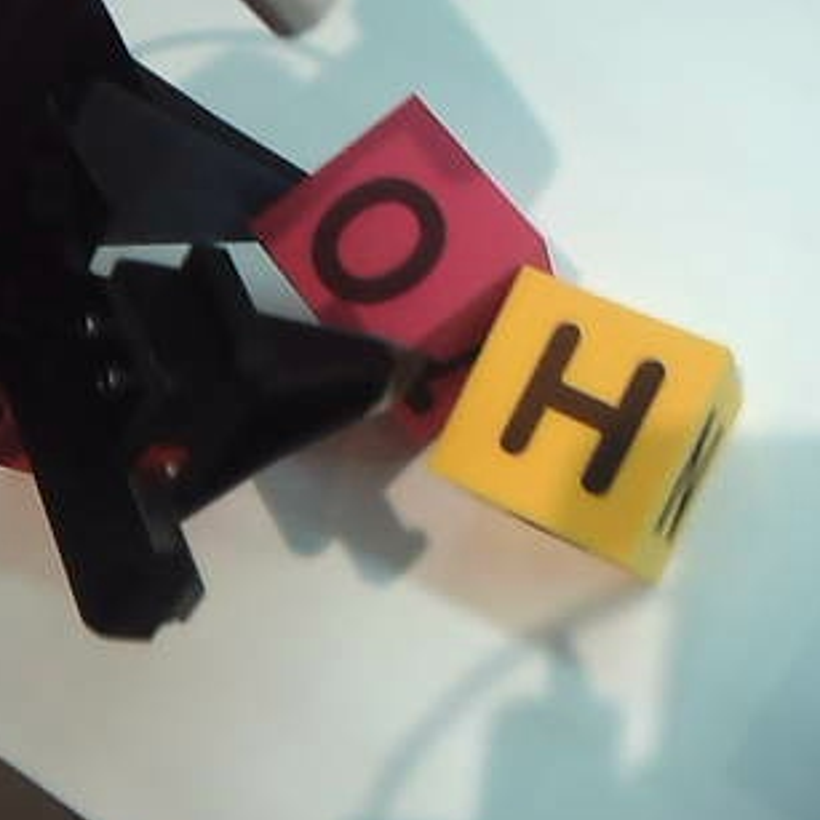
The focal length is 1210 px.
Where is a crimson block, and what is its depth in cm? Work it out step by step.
Pixel: (399, 241)
Edges: (336, 158), (480, 340)
Span in the image = √((480 - 336)² + (340 - 158)²) = 232 px
Real span ≈ 5.3 cm
Depth = focal length × real span / span in the image = 1210 × 5.3 / 232 = 27.6 cm
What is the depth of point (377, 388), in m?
0.26
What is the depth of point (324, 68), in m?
0.35
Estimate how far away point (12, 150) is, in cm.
19.8
